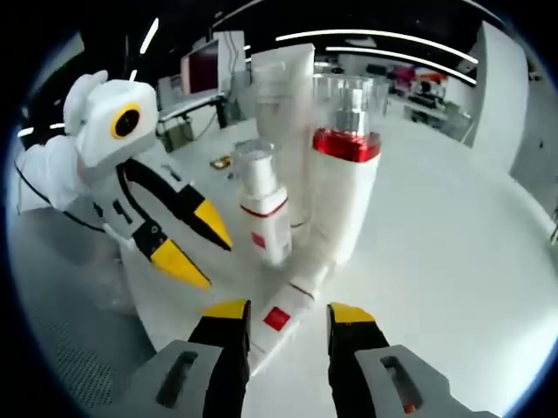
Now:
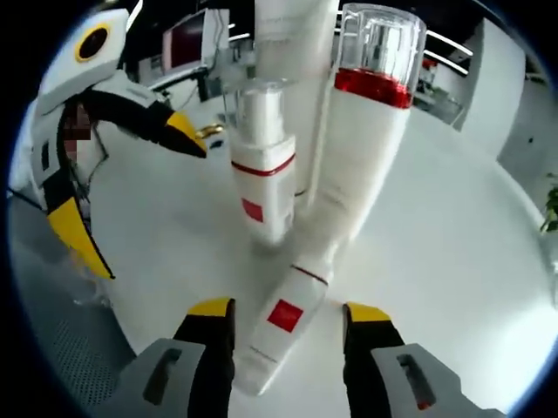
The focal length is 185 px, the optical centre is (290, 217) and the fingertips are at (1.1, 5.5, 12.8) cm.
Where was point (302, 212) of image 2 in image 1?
[299, 240]
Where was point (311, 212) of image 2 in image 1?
[306, 240]
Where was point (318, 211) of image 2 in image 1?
[311, 240]
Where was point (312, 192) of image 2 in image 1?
[308, 224]
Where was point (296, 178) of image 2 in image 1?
[291, 215]
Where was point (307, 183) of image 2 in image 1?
[304, 216]
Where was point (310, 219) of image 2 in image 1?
[305, 246]
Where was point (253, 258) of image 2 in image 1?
[263, 274]
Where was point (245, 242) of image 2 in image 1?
[256, 262]
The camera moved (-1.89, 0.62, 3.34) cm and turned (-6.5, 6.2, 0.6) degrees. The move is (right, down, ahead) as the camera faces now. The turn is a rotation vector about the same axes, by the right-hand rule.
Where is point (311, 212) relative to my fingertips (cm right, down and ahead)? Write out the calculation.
In image 1: (306, 240)
Lens distortion: small
Without the rotation = (306, 240) rotated by (6.5, -6.2, -0.6) degrees = (286, 219)
Disparity in x = 286 - 311 = -25 px
Pixels from centre = 286 - 290 = -4 px
Depth = (focal length · move right - pixels from centre · move ahead) / disparity = (185 · (-1.89) - (-4) · 3.34) / (-25) = (-349.65 - (-13.36)) / (-25) = -336.29 / (-25) = 13.5 cm
Right of the camera = (x - centre x) · depth / focal length = (311 - 290) · 13.5 / 185 = 1.5 cm
Down from the camera = (y - centre y) · depth / focal length = (212 - 217) · 13.5 / 185 = -0.4 cm
From the fingertips = (right, down, depth) - fingertips = (1.5, -0.4, 13.5) - (1.1, 5.5, 12.8) = (0.4, -5.9, 0.7) cm
Would closing now pinch that exact spot? no
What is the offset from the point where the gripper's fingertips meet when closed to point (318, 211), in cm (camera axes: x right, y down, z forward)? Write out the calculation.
In image 1: (311, 240)
Lens distortion: small
Without the rotation = (311, 240) rotated by (6.5, -6.2, -0.6) degrees = (291, 219)
Disparity in x = 291 - 318 = -27 px
Pixels from centre = 291 - 290 = 1 px
Depth = (focal length · move right - pixels from centre · move ahead) / disparity = (185 · (-1.89) - 1 · 3.34) / (-27) = (-349.65 - 3.34) / (-27) = -352.99 / (-27) = 13.1 cm
Right of the camera = (x - centre x) · depth / focal length = (318 - 290) · 13.1 / 185 = 2.0 cm
Down from the camera = (y - centre y) · depth / focal length = (211 - 217) · 13.1 / 185 = -0.4 cm
From the fingertips = (right, down, depth) - fingertips = (2.0, -0.4, 13.1) - (1.1, 5.5, 12.8) = (0.9, -5.9, 0.3) cm
Would closing now pinch that exact spot? no
